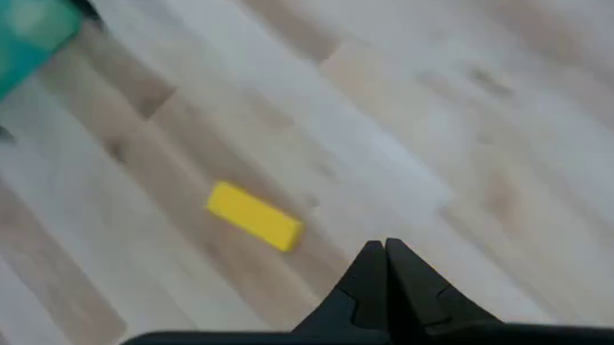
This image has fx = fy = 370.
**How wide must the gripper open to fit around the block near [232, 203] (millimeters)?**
My estimate is 25 mm.

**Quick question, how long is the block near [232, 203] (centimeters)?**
Around 7.8 cm long.

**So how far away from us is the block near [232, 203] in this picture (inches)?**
It's about 11.5 in away.

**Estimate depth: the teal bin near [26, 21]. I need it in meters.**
Depth: 0.311 m.

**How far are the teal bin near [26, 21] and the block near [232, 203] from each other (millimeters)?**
The distance is about 237 mm.

